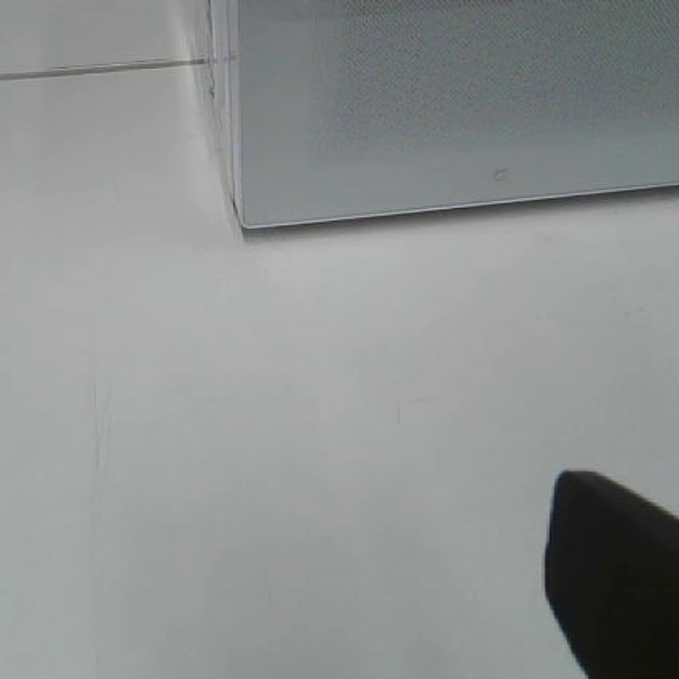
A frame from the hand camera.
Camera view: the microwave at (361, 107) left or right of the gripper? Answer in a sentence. From the hand's current position, the microwave at (361, 107) is to the right.
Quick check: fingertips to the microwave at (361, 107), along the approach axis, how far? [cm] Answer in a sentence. In the pointing direction, the distance still to close between the jaws and the microwave at (361, 107) is 38.8 cm.
